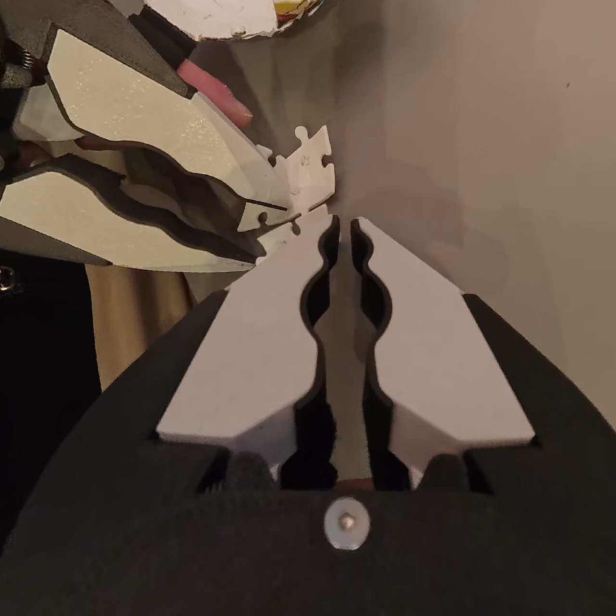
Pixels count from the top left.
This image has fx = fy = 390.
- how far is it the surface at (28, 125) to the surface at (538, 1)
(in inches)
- Estimated: 7.4 inches.
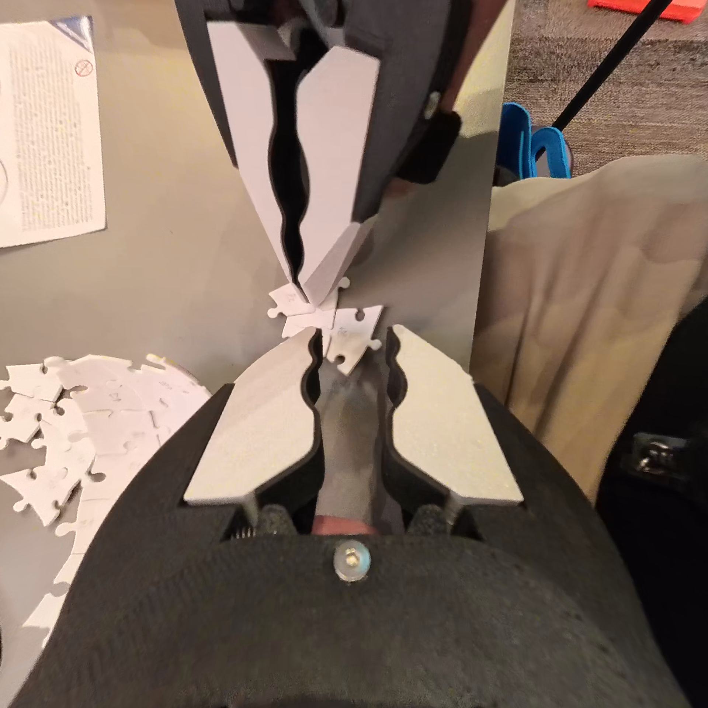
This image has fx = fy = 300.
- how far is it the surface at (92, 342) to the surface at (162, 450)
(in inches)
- Estimated: 6.1 inches.
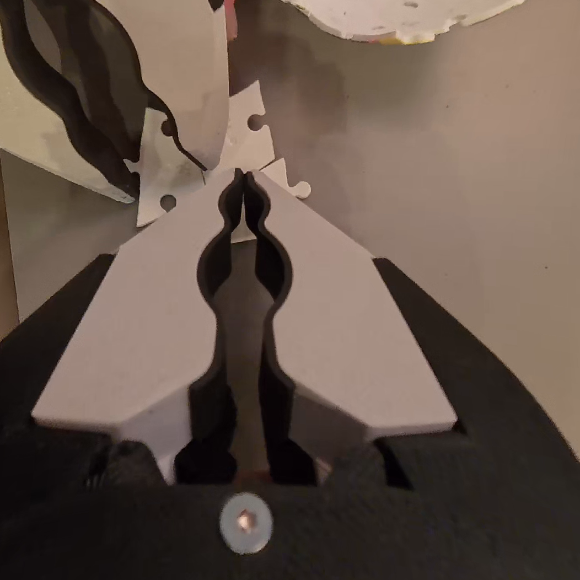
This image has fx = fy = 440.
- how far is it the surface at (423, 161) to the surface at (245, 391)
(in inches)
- Estimated: 3.9 inches.
